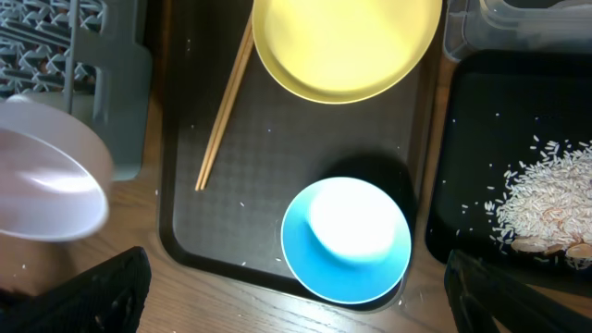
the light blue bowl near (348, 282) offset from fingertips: Right: 5.5 cm, then down: 16.3 cm, then forward: 15.5 cm.
